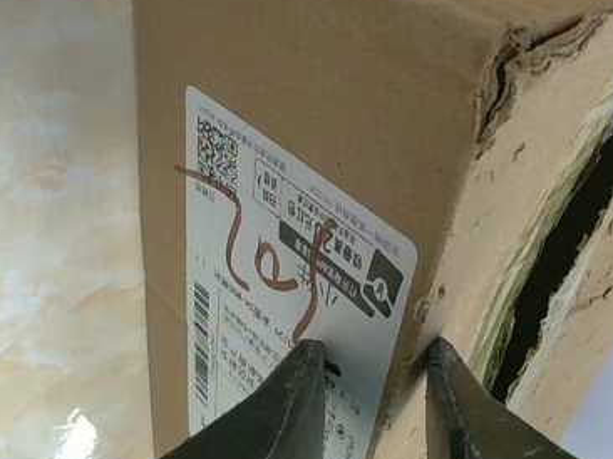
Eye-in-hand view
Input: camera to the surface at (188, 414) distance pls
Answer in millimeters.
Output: 225mm.
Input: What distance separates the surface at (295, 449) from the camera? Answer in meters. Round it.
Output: 0.09m.
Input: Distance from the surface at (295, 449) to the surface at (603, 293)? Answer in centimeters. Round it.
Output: 16cm.
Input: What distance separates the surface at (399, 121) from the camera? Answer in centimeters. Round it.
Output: 11cm.
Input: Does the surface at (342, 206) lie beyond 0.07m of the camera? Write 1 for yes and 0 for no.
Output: 1
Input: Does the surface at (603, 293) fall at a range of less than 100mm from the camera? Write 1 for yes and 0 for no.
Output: 0
